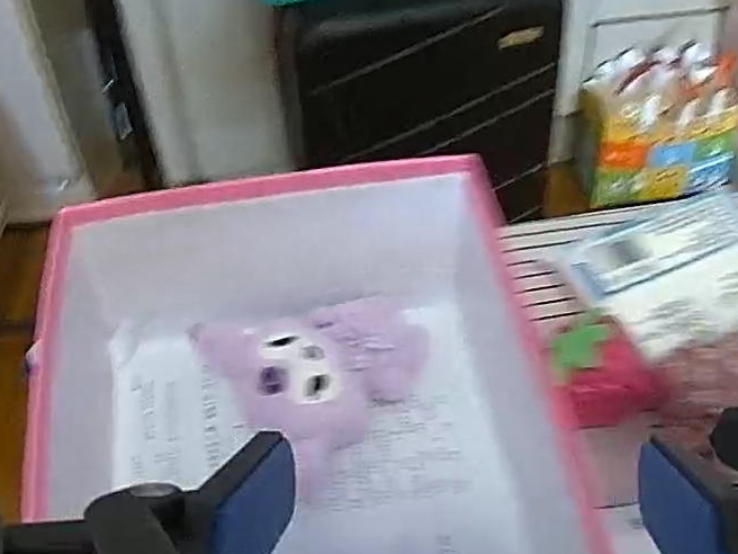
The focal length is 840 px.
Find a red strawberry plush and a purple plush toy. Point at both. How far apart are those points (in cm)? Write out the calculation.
Red strawberry plush: pixel (599, 366), depth ≈ 39.5 cm
Purple plush toy: pixel (307, 357), depth ≈ 38.9 cm
Offset across the image ≈ 13.8 cm
Depth offset = 39.5 − 38.9 = 0.6 cm
Straight-line distance = √(offset across the image² + depth offset²) = √(13.8² + 0.6²) = 13.8 cm
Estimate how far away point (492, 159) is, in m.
1.08
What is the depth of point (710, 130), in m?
1.28
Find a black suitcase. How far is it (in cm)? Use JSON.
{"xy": [420, 79], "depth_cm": 95.6}
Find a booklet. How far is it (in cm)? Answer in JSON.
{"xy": [678, 262], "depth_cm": 46.5}
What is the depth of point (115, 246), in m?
0.38
